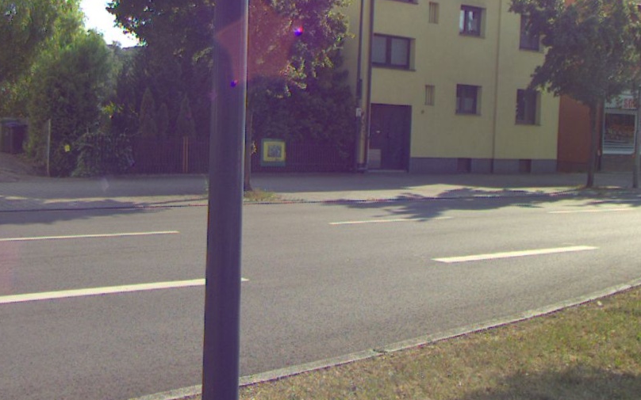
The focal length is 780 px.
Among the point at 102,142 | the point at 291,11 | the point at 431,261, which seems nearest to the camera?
the point at 431,261

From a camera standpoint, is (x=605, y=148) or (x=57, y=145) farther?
(x=605, y=148)

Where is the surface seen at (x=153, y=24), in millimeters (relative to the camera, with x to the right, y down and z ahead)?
(-3503, -3571, 15994)

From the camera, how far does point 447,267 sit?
9.23m

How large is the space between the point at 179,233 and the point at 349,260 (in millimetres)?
2710

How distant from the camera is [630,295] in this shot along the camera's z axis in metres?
7.31

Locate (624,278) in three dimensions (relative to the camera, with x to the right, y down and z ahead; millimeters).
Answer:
(2789, 685, 8202)

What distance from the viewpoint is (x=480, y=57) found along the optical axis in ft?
98.6

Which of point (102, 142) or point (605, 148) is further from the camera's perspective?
point (605, 148)

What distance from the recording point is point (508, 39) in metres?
30.9

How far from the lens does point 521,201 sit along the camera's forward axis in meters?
18.4

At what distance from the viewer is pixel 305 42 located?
62.0 feet

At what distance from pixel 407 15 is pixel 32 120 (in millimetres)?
13003

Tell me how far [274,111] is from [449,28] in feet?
26.5

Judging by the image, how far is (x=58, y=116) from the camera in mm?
22011

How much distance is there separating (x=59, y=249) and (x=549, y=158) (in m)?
30.9

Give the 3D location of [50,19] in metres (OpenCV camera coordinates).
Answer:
(-9.17, -5.93, 25.25)

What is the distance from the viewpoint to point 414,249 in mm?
10184

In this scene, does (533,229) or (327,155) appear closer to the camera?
(533,229)

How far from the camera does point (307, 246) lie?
10.2 m

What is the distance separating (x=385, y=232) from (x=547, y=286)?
3.97m

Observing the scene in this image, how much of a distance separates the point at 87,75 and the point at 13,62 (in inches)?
149

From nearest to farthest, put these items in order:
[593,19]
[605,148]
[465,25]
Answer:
[593,19], [465,25], [605,148]
